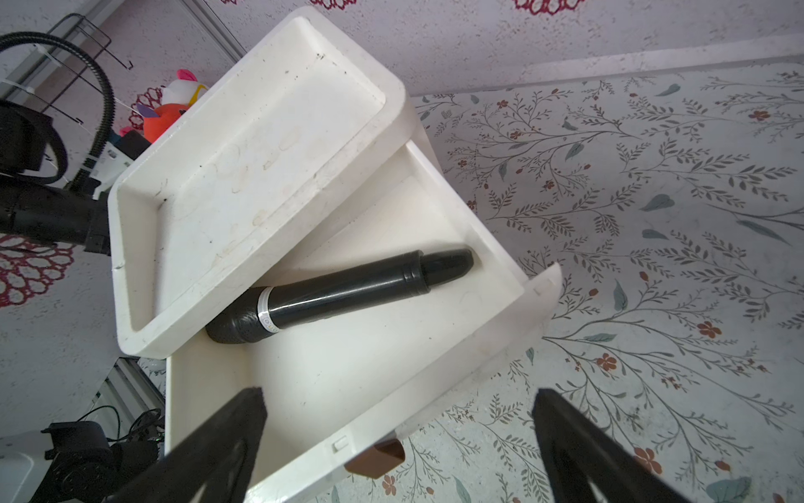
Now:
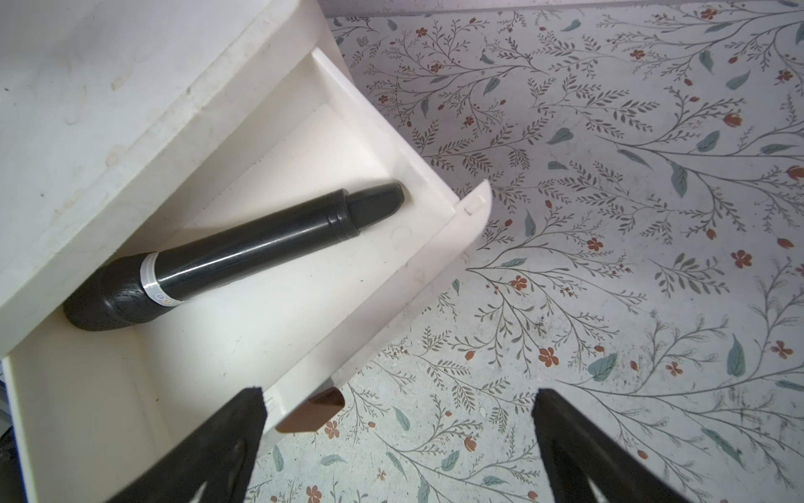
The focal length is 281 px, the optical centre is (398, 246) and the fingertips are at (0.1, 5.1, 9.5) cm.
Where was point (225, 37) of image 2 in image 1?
[344, 133]
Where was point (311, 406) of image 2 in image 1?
[377, 453]
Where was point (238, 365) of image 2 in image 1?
[316, 397]
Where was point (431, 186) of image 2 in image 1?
[499, 260]
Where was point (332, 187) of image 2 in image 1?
[410, 247]
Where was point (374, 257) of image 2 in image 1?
[443, 317]
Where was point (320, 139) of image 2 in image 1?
[405, 206]
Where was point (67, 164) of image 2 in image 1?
[228, 221]
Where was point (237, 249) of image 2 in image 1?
[328, 293]
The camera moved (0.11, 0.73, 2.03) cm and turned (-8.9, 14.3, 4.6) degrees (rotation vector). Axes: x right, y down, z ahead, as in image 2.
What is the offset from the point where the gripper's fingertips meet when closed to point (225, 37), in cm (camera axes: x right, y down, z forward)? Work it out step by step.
In image 1: (344, 133)
Lens distortion: small, but non-square pixels can throw off triangulation
Estimated depth: about 17.3 cm
Right of the camera: about -10.7 cm
Down from the camera: about -12.0 cm
From the fingertips = (right, down, depth) - fingertips = (-10.7, -12.0, 17.3) - (0.1, 5.1, 9.5) = (-10.8, -17.1, 7.8) cm
Would the fingertips close on that exact spot? no
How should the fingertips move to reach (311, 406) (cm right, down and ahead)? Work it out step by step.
In image 1: (377, 453)
Lens distortion: small, but non-square pixels can throw off triangulation
Estimated depth: about 13.7 cm
Right of the camera: about -4.2 cm
Down from the camera: about 7.3 cm
From the fingertips = (right, down, depth) - fingertips = (-4.2, 7.3, 13.7) - (0.1, 5.1, 9.5) = (-4.3, 2.2, 4.2) cm
Would the fingertips close on that exact spot? no
